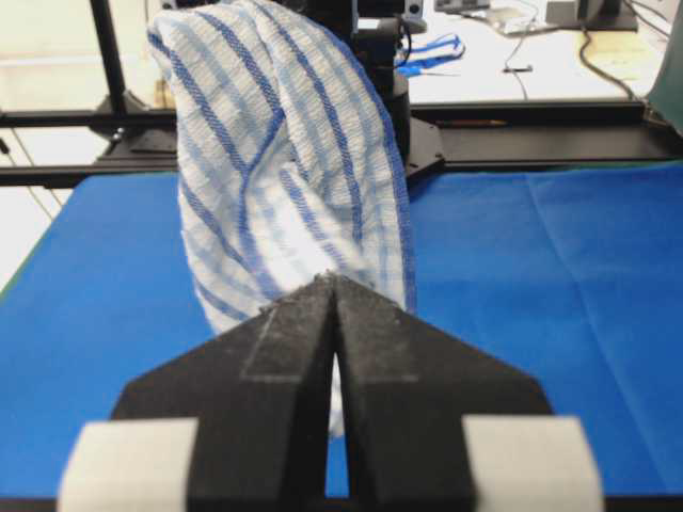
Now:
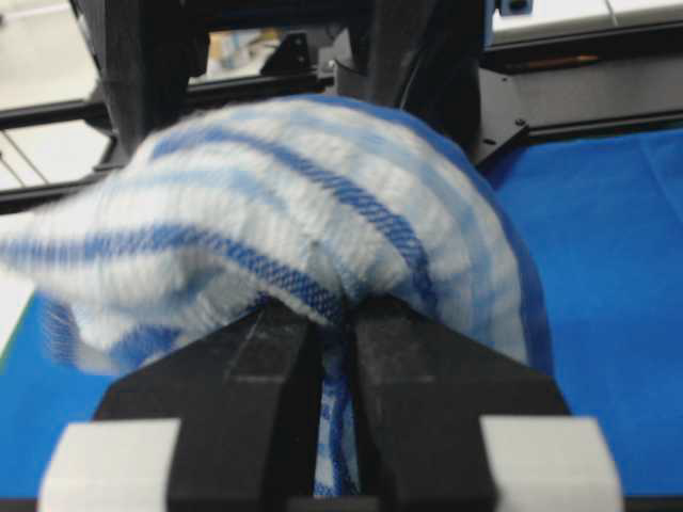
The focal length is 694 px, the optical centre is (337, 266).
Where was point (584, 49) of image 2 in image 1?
[496, 116]
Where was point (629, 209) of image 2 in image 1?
[510, 219]
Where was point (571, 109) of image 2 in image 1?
[481, 154]
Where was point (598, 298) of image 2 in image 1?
[477, 271]
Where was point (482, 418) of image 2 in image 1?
on the gripper
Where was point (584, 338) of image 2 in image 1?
[462, 294]
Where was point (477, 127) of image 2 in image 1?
[407, 154]
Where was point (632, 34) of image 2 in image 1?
[535, 107]
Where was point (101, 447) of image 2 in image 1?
on the gripper
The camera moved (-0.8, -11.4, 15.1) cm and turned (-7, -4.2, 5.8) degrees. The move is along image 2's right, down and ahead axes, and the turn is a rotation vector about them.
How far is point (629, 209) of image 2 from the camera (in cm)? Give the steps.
Match in image 1: (510, 219)
Lens distortion: small
With the camera's turn undone = (510, 219) rotated by (7, 4.2, -5.8) degrees = (558, 110)
Parallax in y = 110 - 209 = -99 px
Pixels from centre = 110 - 266 = -156 px
Depth = (focal length * move down - pixels from centre * move ahead) / parallax = (694 * (-11.4) - (-156) * 15.1) / (-99) = (-7911.6 - (-2355.6)) / (-99) = -5556 / (-99) = 56.1 cm
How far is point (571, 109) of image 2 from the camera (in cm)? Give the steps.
Match in image 1: (481, 154)
Lens distortion: small
With the camera's turn undone = (481, 154) rotated by (7, 4.2, -5.8) degrees = (523, 45)
Parallax in y = 45 - 109 = -64 px
Pixels from centre = 45 - 266 = -221 px
Depth = (focal length * move down - pixels from centre * move ahead) / parallax = (694 * (-11.4) - (-221) * 15.1) / (-64) = (-7911.6 - (-3337.1)) / (-64) = -4574.5 / (-64) = 71.5 cm
